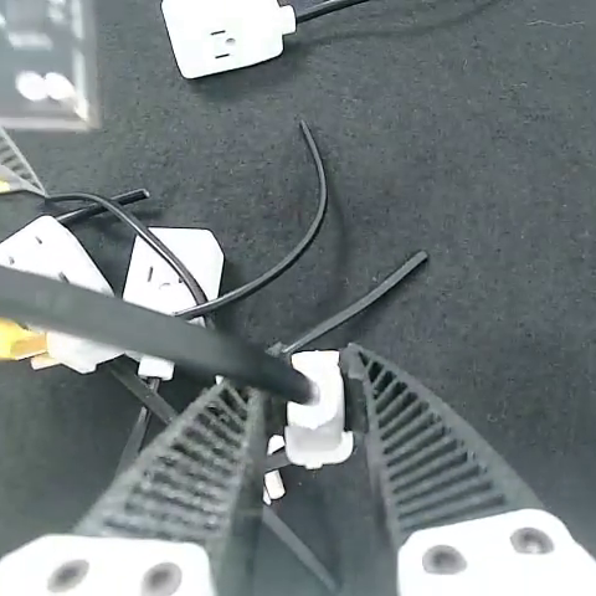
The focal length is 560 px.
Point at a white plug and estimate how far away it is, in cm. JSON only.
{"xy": [217, 36], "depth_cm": 25.1}
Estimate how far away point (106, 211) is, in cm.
24.3
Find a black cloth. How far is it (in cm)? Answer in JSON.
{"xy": [563, 148], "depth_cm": 24.7}
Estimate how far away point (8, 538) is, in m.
0.195
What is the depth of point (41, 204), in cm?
24.5
